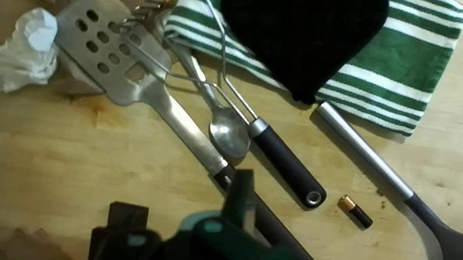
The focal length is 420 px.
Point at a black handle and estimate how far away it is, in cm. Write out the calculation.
Pixel: (310, 193)
Edges: (253, 121), (319, 204)
Size in pixels = √((319 - 253)² + (204 - 121)²) = 106 px
Real size ≈ 13.0 cm
Depth = focal length × real size / size in pixels = 420 × 13.0 / 106 = 51.5 cm
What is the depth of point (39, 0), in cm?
49.1
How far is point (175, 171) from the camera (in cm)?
52.2
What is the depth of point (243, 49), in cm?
49.8
